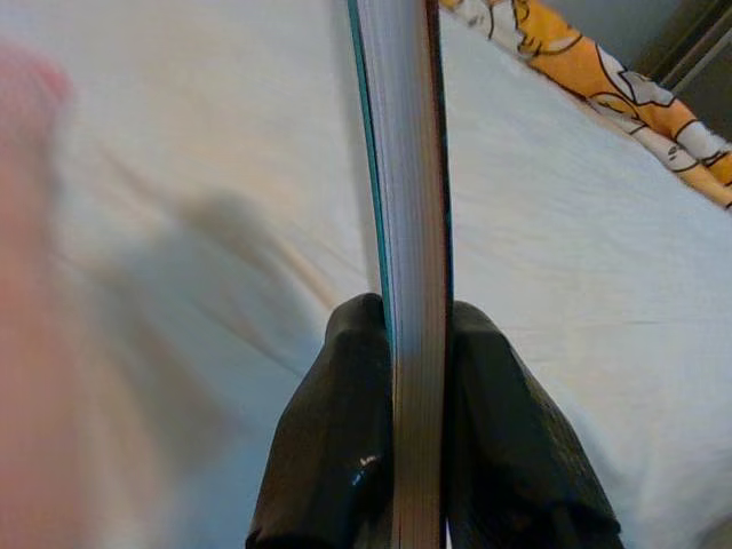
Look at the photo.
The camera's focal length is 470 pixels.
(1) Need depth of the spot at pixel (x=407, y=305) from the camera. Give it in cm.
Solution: 7.2 cm
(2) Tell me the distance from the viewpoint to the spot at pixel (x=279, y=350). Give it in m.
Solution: 0.267 m
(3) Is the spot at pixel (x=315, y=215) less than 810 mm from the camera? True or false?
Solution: True
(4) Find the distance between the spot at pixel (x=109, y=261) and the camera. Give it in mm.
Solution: 255 mm
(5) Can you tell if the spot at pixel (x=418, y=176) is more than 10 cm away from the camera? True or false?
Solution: False
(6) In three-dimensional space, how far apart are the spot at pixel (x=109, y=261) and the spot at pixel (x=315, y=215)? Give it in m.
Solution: 0.152 m
